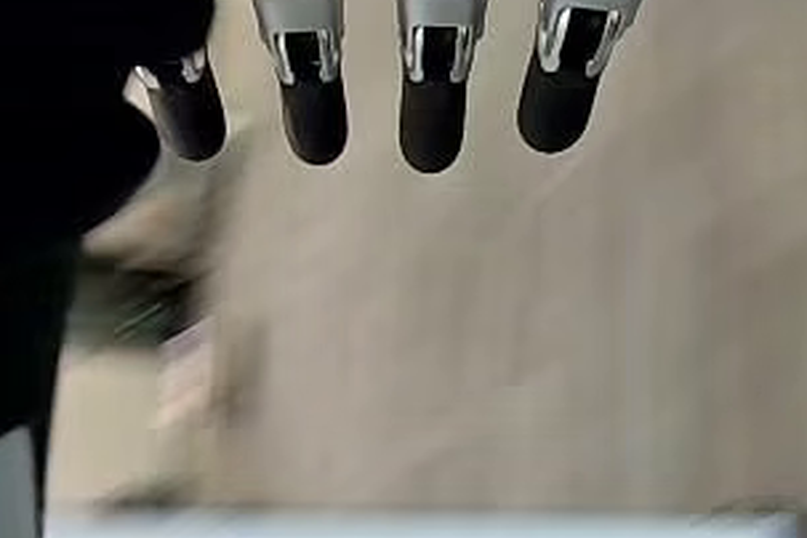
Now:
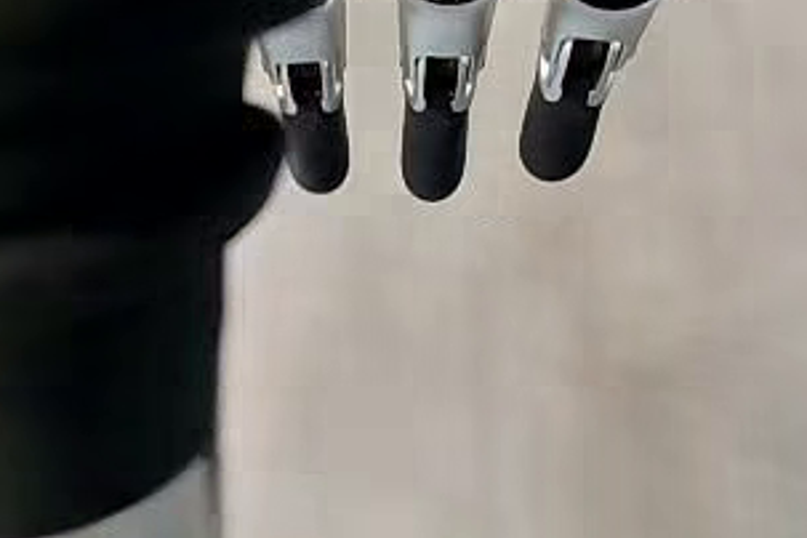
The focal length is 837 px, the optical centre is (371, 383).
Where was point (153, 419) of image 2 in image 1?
on the gripper
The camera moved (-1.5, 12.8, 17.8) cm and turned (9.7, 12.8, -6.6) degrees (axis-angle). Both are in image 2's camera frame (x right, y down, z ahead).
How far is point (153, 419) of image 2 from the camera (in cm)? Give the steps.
Match in image 1: it moves with the camera, so can't triangulate
Depth ≈ 6.1 cm
